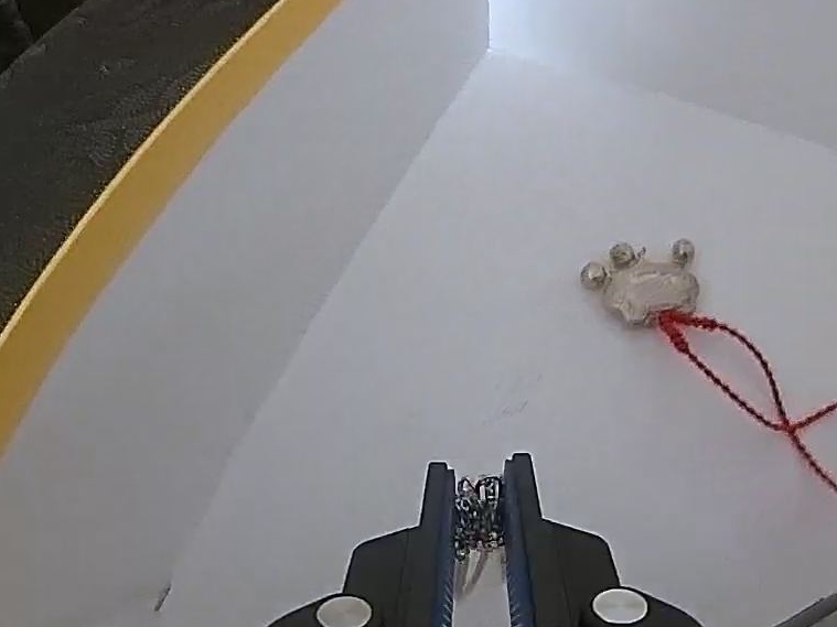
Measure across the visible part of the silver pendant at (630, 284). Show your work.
Actual span ~ 4.1 cm
Opposite edges: (583, 287), (699, 281)
Apparent span = sqrt((699 - 583)**2 + (287 - 281)**2) = 116 px
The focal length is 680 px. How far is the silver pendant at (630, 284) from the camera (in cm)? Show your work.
Depth = focal length * actual span / apparent span = 680 * 4.1 / 116 = 24.0 cm
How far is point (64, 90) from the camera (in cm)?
30.3
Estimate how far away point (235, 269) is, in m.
0.166
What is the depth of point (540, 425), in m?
0.204
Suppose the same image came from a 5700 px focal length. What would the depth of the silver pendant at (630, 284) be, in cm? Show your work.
Depth = focal length * actual span / apparent span = 5700 * 4.1 / 116 = 201.5 cm
